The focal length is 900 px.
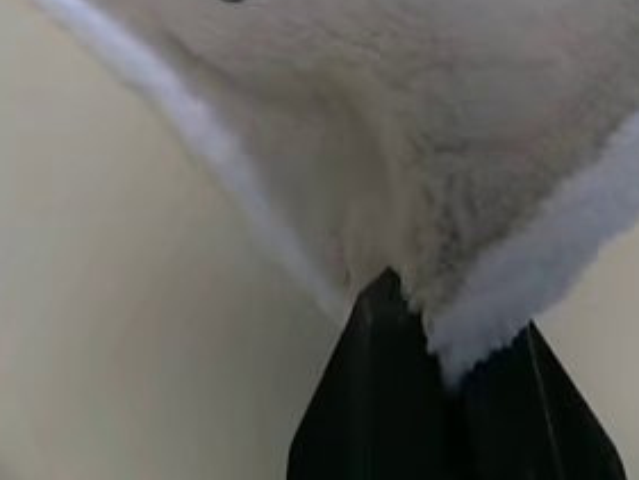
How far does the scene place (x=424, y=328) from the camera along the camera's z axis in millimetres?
97

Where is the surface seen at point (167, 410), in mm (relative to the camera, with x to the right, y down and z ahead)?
(-34, 38, 203)

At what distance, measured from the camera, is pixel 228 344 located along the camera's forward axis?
0.202 metres

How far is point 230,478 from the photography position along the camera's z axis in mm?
197

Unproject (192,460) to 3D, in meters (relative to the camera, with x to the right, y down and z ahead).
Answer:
(-0.028, 0.048, 0.200)

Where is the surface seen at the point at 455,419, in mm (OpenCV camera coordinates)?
(14, 18, 90)

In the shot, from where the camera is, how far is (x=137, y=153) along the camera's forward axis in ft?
0.709

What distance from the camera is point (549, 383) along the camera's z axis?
0.090 metres

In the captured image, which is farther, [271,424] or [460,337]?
[271,424]

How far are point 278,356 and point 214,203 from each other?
0.038 m

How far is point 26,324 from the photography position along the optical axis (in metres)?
0.216

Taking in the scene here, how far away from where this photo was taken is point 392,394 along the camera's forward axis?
3.46 inches

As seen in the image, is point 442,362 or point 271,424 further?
point 271,424

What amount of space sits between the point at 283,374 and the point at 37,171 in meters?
0.081

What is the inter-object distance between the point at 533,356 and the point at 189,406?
122 millimetres

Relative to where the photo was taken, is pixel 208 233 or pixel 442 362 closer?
pixel 442 362

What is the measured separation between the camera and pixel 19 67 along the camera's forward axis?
0.754 ft

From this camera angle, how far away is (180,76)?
164 millimetres

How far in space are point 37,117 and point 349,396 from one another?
0.531 feet

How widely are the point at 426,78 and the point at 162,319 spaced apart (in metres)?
0.091

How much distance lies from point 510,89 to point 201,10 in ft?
0.198
